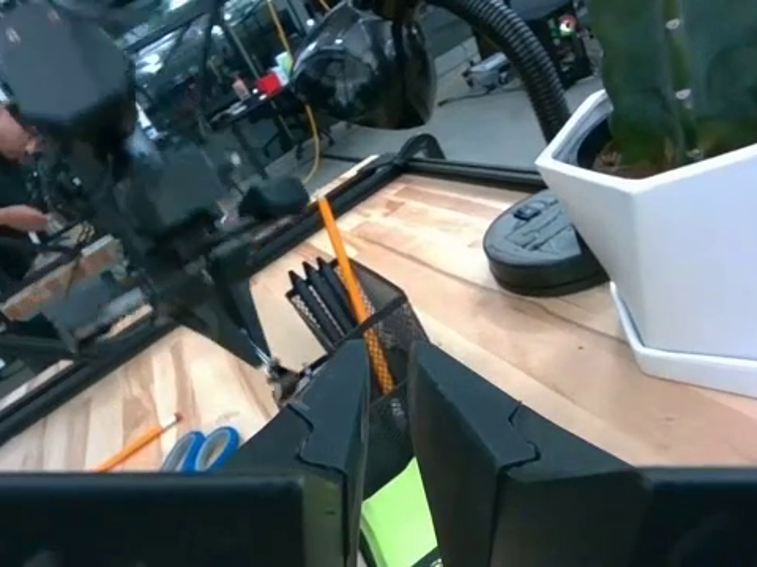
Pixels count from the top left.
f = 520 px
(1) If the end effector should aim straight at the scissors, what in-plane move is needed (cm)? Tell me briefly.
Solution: Go 13.5 centimetres to the left and 23.1 centimetres down.
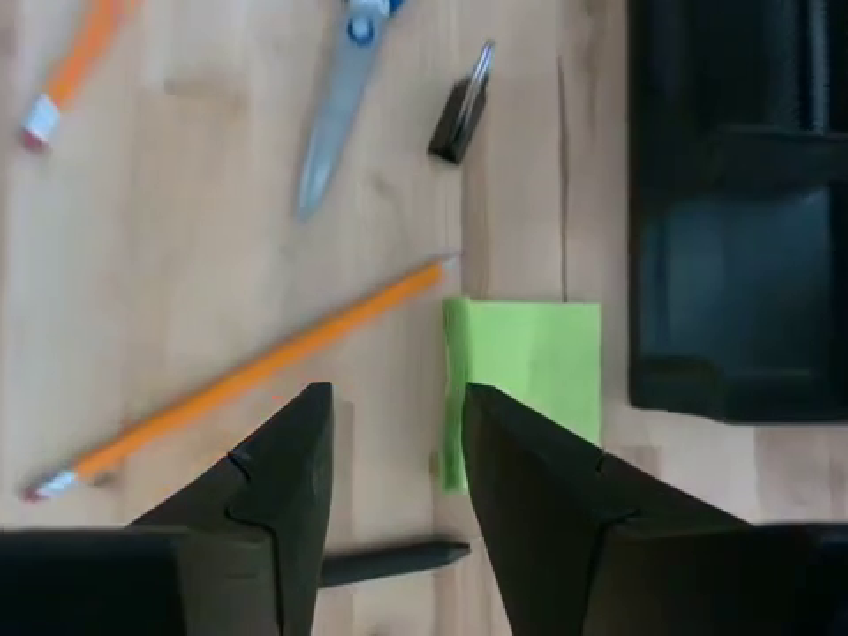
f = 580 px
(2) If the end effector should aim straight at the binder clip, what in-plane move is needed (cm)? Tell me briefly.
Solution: Go 3.2 centimetres to the right and 5.3 centimetres up.
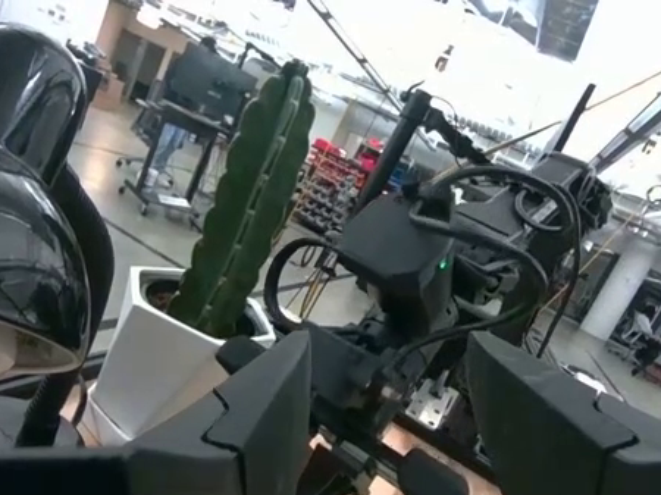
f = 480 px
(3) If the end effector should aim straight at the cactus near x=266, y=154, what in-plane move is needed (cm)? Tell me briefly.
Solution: Go 7.6 centimetres to the left and 1.2 centimetres up.
